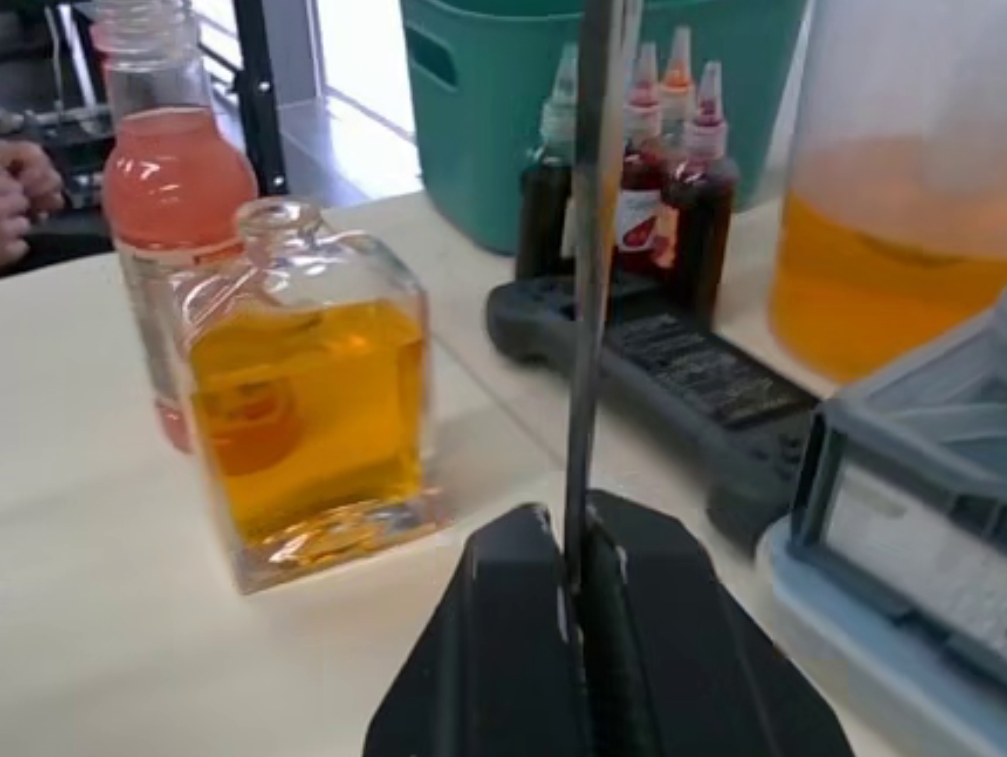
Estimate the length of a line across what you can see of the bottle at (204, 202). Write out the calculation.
Actual size ~ 6.0 cm
Endpoints: (111, 227), (256, 189)
Size in pixels = sqrt((256 - 111)**2 + (227 - 189)**2) = 150 px
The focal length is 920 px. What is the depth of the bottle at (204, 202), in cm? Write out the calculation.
Distance from the camera = focal length * actual size / size in pixels = 920 * 6.0 / 150 = 36.8 cm
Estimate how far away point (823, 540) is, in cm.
32.2
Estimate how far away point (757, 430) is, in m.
0.385
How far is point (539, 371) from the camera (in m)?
0.484
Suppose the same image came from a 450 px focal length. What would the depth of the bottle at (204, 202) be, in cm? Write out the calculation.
Distance from the camera = focal length * actual size / size in pixels = 450 * 6.0 / 150 = 18.0 cm
